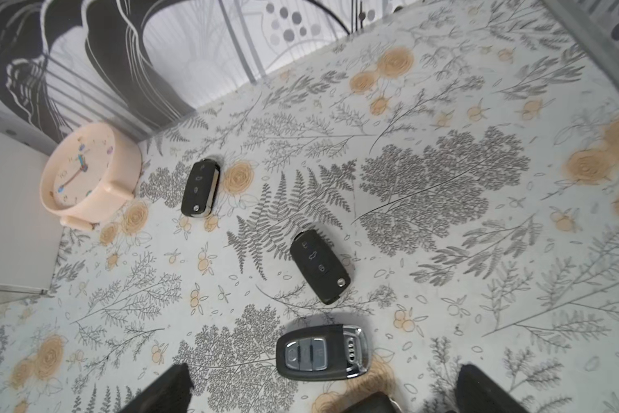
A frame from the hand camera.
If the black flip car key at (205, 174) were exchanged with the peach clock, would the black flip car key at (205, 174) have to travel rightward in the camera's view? No
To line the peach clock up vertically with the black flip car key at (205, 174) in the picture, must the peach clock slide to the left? No
